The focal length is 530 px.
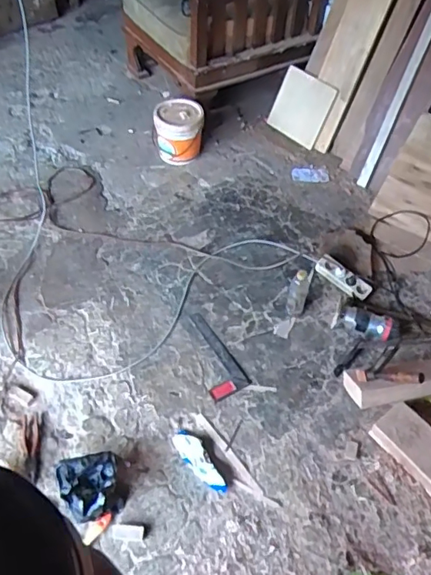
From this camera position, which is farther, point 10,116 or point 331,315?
point 10,116

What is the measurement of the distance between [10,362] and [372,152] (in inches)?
60.81

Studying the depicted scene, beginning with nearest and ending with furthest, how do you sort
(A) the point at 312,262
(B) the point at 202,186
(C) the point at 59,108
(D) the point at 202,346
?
(D) the point at 202,346
(A) the point at 312,262
(B) the point at 202,186
(C) the point at 59,108

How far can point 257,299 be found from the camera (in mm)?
1762

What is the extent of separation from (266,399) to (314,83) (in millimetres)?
1400

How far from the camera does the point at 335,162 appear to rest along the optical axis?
222.2cm

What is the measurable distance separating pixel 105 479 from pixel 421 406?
2.966ft

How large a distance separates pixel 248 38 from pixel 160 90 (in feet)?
1.580

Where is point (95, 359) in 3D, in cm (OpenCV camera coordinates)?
(-35.9, 21.3, 159.3)

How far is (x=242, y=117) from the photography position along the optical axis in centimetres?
239.2

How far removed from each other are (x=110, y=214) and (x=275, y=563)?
1255mm

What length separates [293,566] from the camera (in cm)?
126.5

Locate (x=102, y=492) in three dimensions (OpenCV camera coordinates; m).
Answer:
(-0.273, 0.496, 1.308)

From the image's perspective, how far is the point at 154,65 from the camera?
2.458m

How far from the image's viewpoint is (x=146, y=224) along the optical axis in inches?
76.10

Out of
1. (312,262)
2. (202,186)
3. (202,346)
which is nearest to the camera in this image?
(202,346)

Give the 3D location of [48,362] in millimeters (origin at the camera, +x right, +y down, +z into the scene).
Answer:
(-493, 222, 1578)

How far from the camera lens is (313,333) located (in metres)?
1.684

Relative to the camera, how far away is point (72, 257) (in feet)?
5.998

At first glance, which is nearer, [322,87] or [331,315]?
[331,315]

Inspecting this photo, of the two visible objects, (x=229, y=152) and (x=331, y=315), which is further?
(x=229, y=152)

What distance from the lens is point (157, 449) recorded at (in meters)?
1.429

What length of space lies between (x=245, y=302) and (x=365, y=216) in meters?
0.662
